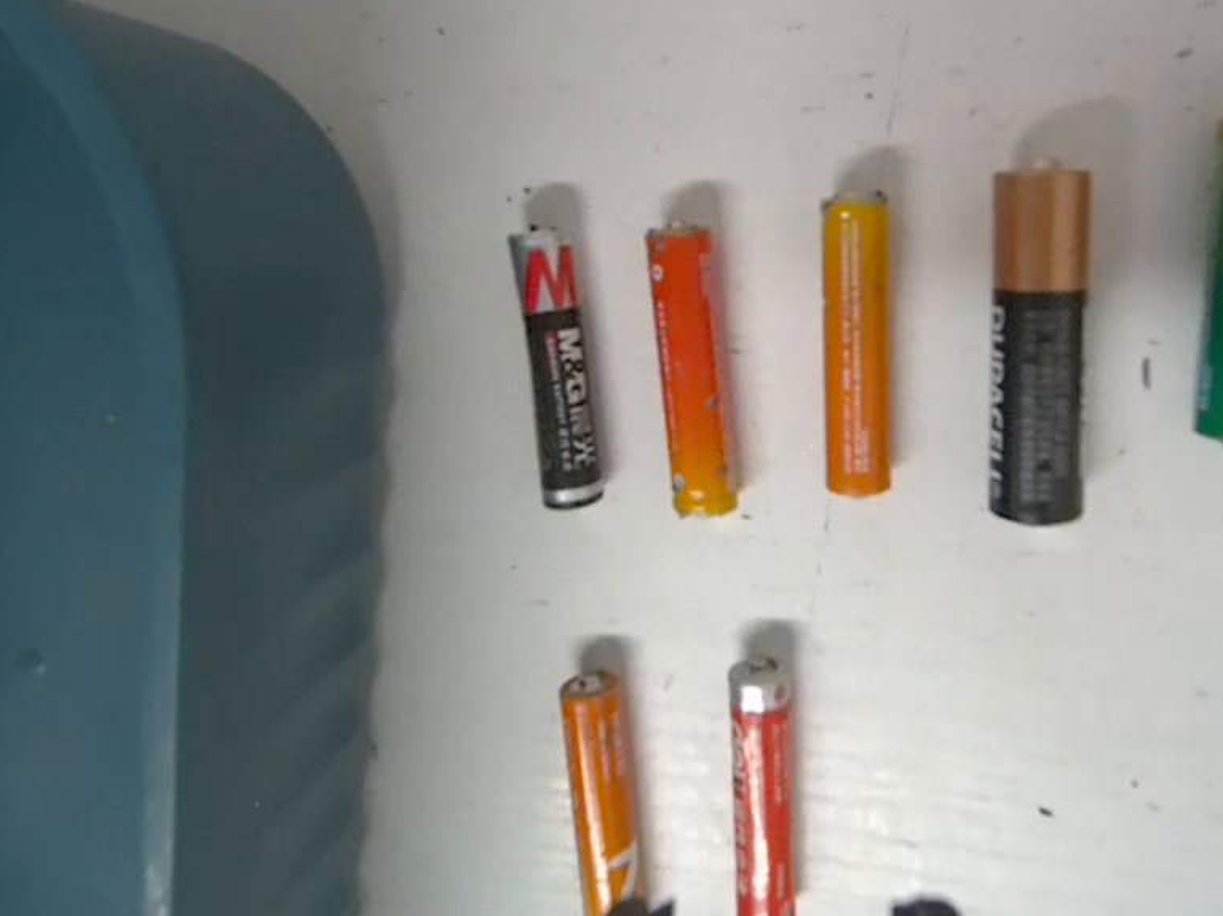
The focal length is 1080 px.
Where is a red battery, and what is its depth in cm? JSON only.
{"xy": [754, 683], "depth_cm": 17.1}
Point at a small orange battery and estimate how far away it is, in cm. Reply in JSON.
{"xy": [679, 251], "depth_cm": 16.4}
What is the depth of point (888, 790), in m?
0.18
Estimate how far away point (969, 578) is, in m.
0.17
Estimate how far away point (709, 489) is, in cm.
16.9
